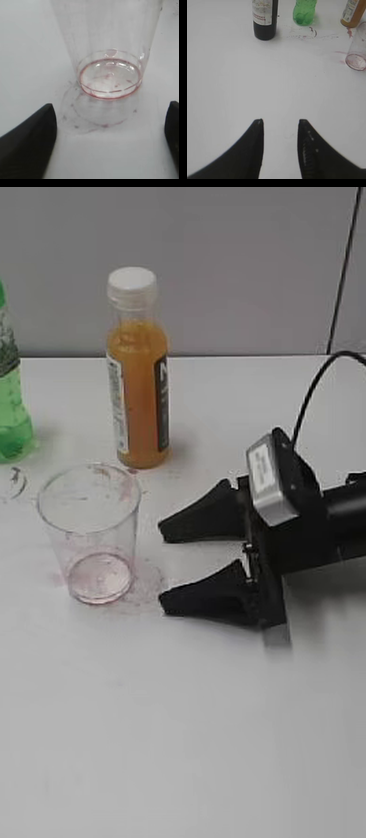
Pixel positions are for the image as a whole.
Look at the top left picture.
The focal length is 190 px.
How big a vertical shift, in the end effector's frame, aims the gripper at the cup at [109, 67] in m?
up by 0.015 meters
If I'm looking through this camera, how far away is the cup at [109, 67] in m?
0.163 meters
